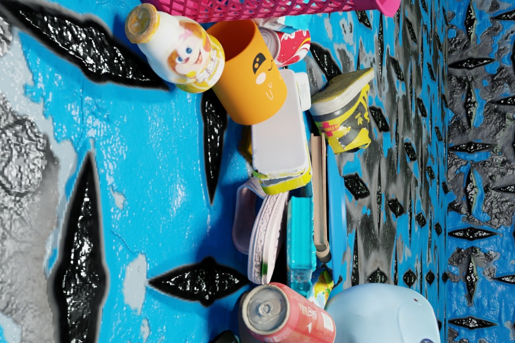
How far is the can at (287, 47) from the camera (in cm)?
73.3
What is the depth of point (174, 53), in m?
0.491
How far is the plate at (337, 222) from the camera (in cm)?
87.9
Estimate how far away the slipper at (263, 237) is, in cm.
66.4
